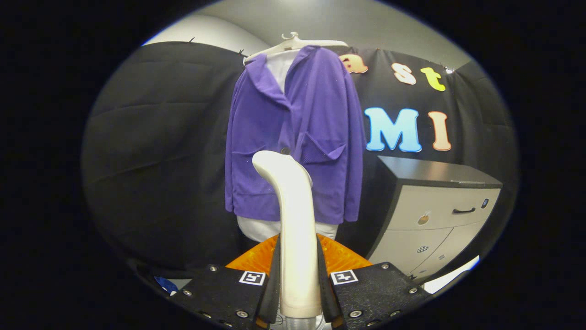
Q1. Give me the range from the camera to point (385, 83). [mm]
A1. 704 millimetres

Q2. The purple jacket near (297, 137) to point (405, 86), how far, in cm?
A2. 96.0 centimetres

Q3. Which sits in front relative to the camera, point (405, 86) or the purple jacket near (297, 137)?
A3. the purple jacket near (297, 137)

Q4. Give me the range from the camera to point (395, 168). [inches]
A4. 13.6 inches

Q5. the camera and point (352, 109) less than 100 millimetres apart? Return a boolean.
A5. false

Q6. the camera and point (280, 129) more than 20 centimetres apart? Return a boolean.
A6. true

